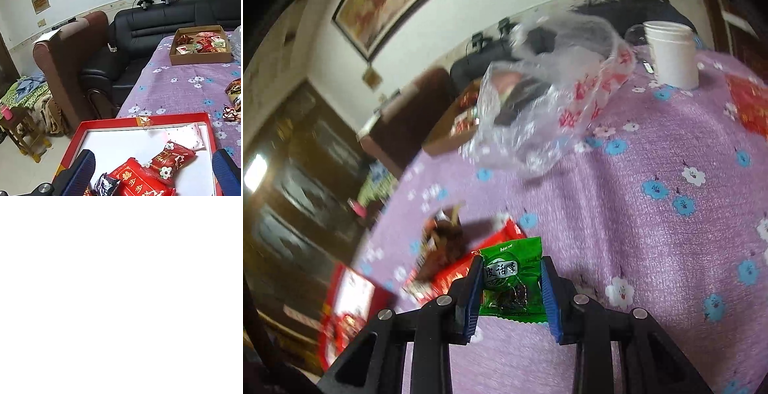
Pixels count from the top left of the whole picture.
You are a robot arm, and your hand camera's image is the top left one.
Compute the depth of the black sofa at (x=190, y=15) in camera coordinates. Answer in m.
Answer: 1.321
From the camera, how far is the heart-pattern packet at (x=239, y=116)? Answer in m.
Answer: 0.270
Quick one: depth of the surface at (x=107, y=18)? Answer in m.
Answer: 1.849
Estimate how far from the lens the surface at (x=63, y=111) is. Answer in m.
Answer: 1.446
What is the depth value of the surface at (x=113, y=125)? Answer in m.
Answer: 0.349
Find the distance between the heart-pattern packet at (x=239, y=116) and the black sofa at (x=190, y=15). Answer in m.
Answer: 1.342
